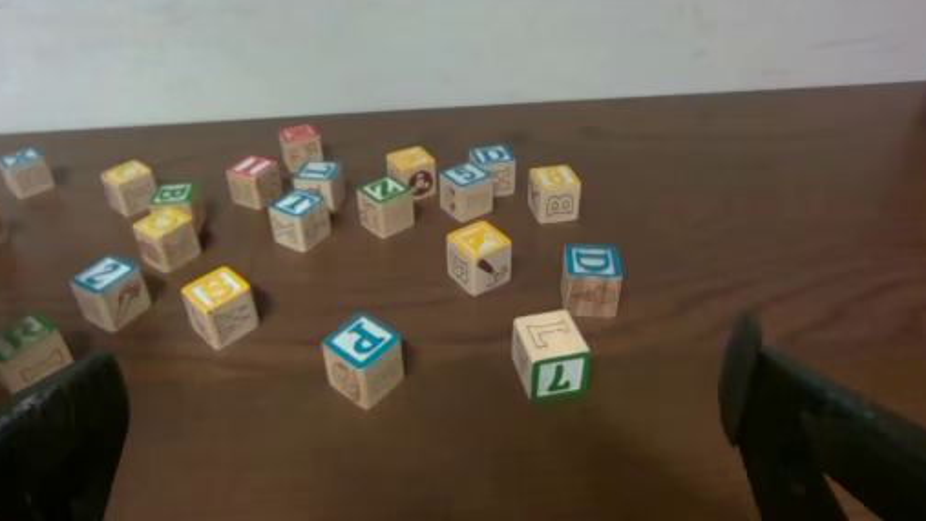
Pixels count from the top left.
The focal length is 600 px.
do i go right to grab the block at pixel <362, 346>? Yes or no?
No
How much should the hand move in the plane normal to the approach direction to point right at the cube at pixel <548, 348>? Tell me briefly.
It's 0.062 m right and 0.120 m down.
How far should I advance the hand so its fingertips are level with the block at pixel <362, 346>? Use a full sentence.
Ignoring sideways offset, the block at pixel <362, 346> is ahead of the fingertips along the tool axis by 0.164 m.
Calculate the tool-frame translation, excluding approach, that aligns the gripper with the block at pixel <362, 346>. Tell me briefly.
It's 0.030 m left and 0.123 m down.
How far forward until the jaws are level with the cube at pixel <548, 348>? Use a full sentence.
Projected onto the approach axis, the distance from the fingertips to the cube at pixel <548, 348> comes to 0.161 m.
